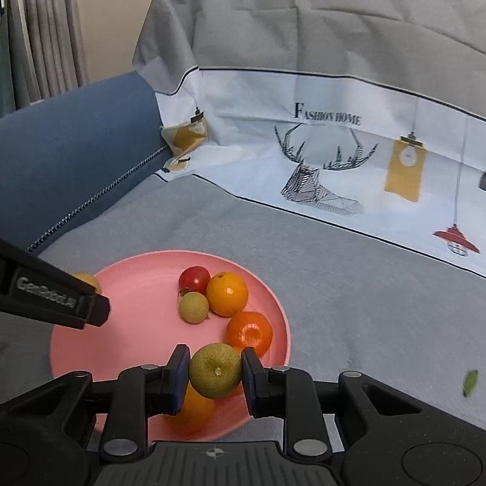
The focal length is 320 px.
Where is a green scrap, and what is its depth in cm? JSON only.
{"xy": [471, 377], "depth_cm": 22.6}
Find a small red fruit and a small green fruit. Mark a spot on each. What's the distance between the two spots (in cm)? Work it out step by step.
Small red fruit: at (196, 278), depth ≈ 30.1 cm
Small green fruit: at (193, 307), depth ≈ 28.1 cm
Offset across the image ≈ 2.6 cm
Depth offset = 30.1 − 28.1 = 2.0 cm
Total distance = √(offset across the image² + depth offset²) = √(2.6² + 2.0²) = 3.3 cm
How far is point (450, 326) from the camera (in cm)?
27.4
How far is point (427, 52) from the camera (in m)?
0.340
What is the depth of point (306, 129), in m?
0.504
